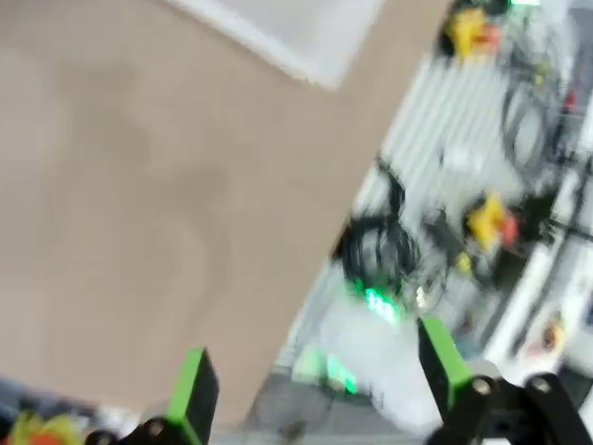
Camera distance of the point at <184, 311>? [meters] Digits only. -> 0.403
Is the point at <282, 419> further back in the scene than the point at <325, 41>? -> Yes
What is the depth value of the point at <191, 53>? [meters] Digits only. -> 0.331
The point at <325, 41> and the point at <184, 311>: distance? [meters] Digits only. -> 0.324
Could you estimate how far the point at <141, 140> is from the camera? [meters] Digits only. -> 0.336
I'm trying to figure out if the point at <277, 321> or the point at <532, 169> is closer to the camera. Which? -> point at <277, 321>
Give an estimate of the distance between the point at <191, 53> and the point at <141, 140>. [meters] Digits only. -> 0.096
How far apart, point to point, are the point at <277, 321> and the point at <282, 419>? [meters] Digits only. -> 1.524
